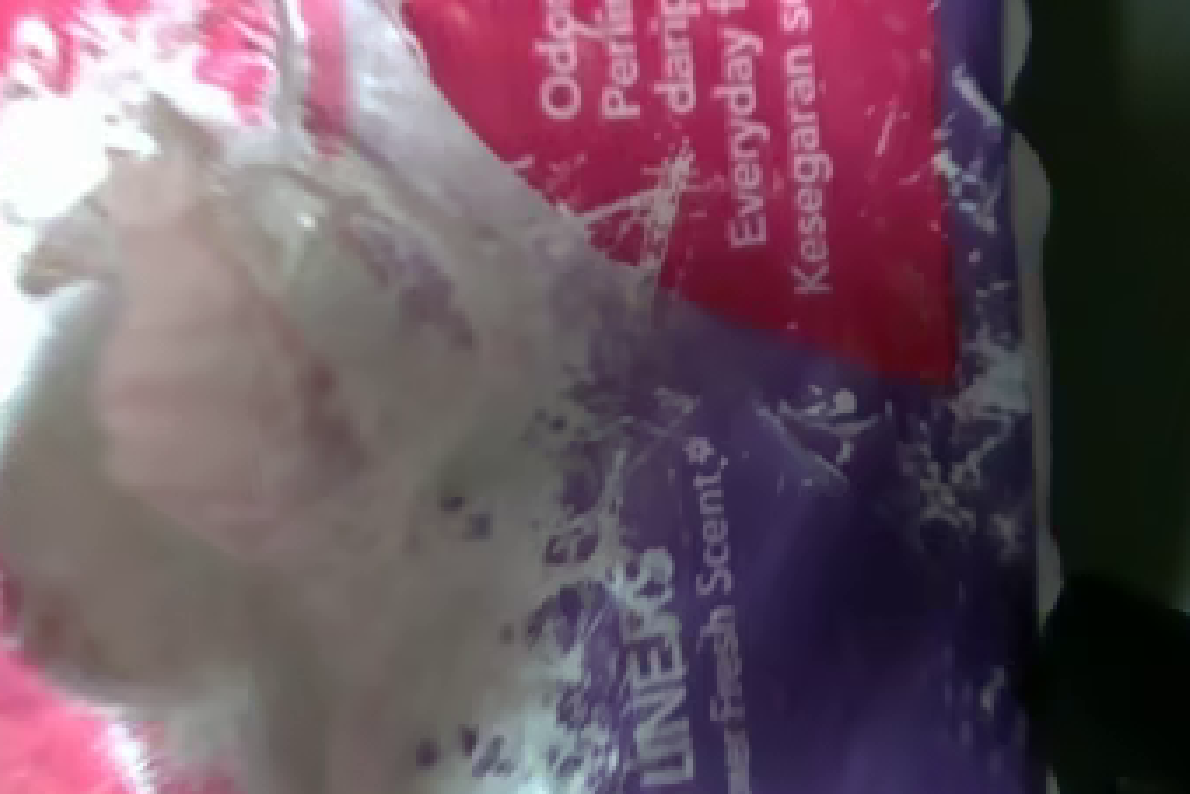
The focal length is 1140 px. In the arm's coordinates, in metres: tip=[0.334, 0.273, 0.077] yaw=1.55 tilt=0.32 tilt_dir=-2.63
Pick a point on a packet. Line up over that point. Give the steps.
Packet: at (397, 358)
Where the gripper would land: (467, 631)
Gap right in the picture ≈ -0.007 m
Gap up in the picture ≈ 0.022 m
Picture right, in the arm's axes = (cos(yaw), sin(yaw)) = (cos(1.55), sin(1.55)) = (0.021, 1.000)
Picture up, in the arm's axes = (-sin(yaw), cos(yaw)) = (-1.000, 0.021)
Move = gap right × picture right + gap up × picture up = -0.007 × (0.021, 1.000) + 0.022 × (-1.000, 0.021) = (-0.022, -0.007) m
Goal = tip + move = (0.334, 0.273) + (-0.022, -0.007) = (0.312, 0.266) m
Distance to move = √((-0.022)² + (-0.007)²) = 0.023 m
Lined up already (within 0.02 m)? 0.023 ≥ 0.02, so no
